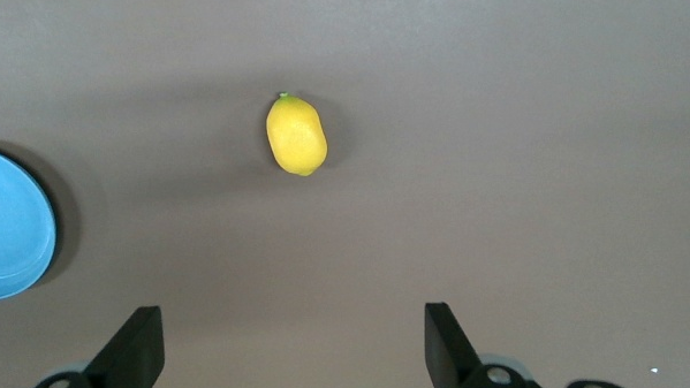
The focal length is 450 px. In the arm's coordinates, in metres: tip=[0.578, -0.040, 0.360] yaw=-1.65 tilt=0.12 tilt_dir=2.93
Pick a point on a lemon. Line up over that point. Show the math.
Lemon: pixel (296, 137)
Spot straight below the gripper: (315, 134)
Gap right in the image ≈ -0.019 m
Gap up in the image ≈ -0.002 m
Image right, in the arm's axes = (cos(yaw), sin(yaw)) = (cos(-1.65), sin(-1.65)) = (-0.079, -0.997)
Image up, in the arm's axes = (-sin(yaw), cos(yaw)) = (0.997, -0.079)
Move = gap right × image right + gap up × image up = -0.019 × (-0.079, -0.997) + (-0.002) × (0.997, -0.079) = (0.000, 0.019) m
Goal = tip + move = (0.578, -0.040) + (0.000, 0.019) = (0.578, -0.021) m
Distance to move = √(0.000² + 0.019²) = 0.019 m
Lined up before moving (within 0.02 m)? 0.019 < 0.02, so yes
